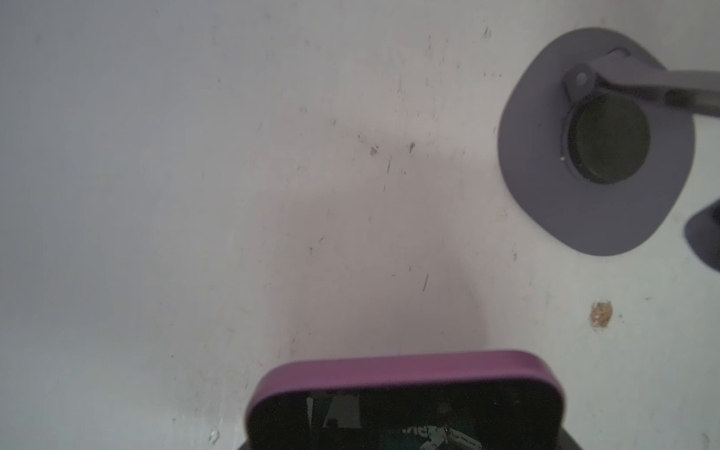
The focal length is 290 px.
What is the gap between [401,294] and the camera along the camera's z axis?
117mm

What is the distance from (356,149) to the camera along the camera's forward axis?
0.401 ft

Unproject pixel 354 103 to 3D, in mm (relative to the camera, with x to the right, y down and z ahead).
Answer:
(0, -45, 123)

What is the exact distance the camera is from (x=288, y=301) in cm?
12.0

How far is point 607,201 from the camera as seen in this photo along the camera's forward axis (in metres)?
0.11

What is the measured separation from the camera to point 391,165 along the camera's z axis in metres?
0.12

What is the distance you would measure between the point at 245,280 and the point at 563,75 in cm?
15.1

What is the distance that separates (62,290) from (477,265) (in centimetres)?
16.0

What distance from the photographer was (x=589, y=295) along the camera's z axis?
0.11 metres

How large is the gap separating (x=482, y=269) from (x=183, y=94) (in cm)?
13.4

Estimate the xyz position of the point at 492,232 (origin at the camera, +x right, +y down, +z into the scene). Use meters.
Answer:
(0.056, 0.003, 0.117)

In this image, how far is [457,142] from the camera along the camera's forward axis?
4.71 inches

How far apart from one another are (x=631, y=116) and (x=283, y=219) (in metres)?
0.14

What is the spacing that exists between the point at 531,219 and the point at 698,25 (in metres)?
0.11

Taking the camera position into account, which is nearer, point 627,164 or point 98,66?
point 627,164

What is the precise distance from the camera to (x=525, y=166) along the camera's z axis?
4.58 inches

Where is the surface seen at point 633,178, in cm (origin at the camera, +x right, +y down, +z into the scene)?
(11.7, -2.0, 11.3)

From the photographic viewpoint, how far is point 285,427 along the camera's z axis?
0.07 m
